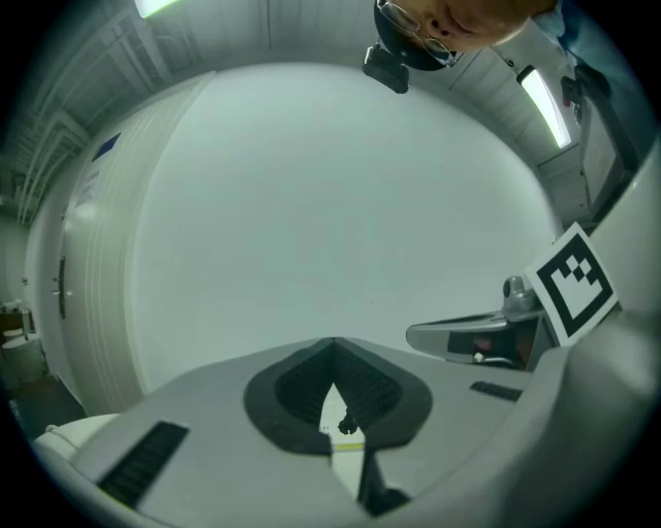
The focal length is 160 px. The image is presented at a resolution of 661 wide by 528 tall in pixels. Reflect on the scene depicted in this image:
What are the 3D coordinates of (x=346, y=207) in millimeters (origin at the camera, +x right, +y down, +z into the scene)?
(35, -127, 339)

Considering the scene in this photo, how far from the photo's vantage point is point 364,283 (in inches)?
12.78

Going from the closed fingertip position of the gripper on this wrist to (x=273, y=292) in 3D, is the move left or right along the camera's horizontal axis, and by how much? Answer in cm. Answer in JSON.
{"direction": "left", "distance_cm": 12.3}

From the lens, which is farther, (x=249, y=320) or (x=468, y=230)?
(x=468, y=230)

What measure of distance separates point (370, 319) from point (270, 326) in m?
0.21

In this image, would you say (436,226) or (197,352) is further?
(436,226)

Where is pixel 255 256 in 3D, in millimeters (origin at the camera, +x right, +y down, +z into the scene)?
(-154, -15, 300)

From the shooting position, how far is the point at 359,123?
0.38m

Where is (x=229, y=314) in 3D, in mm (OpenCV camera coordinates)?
(-207, 103, 278)

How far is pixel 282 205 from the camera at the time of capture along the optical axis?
32.0cm

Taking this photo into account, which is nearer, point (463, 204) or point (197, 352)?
point (197, 352)

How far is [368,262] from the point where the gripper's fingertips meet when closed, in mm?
239

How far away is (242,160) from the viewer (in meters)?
0.32

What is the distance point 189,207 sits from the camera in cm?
28.6

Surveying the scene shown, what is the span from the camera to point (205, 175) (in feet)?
0.98

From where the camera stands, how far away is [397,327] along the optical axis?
324 mm

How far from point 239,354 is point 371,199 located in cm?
45.5

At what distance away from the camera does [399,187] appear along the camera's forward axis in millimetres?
366

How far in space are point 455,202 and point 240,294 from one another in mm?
630

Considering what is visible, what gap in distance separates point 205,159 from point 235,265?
0.32 metres

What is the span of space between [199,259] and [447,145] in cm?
85.5

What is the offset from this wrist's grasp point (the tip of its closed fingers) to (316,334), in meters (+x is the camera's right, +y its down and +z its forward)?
(-0.037, 0.091, 0.190)

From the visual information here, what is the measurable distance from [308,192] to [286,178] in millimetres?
63

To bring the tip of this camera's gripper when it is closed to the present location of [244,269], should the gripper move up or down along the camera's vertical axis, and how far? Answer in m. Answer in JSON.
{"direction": "up", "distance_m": 0.041}

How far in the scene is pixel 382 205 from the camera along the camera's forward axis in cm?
35.2
